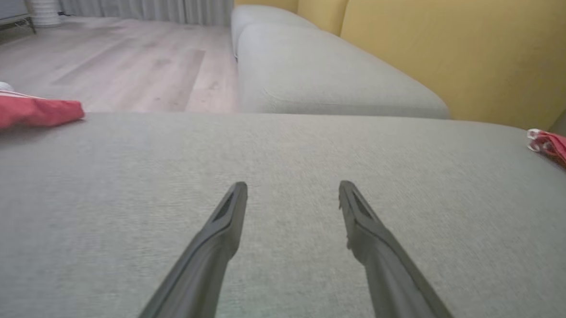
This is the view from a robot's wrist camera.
| depth of the surface at (258, 190) | 215mm |
| lens-to-surface at (160, 68) distance | 1592mm |
| the surface at (246, 174) distance to camera | 232mm |
| farther object (the surface at (223, 127) | the surface at (387, 292)) | the surface at (223, 127) |
| the surface at (81, 163) z distance from camera | 229mm |
| the surface at (497, 14) distance to camera | 564mm |
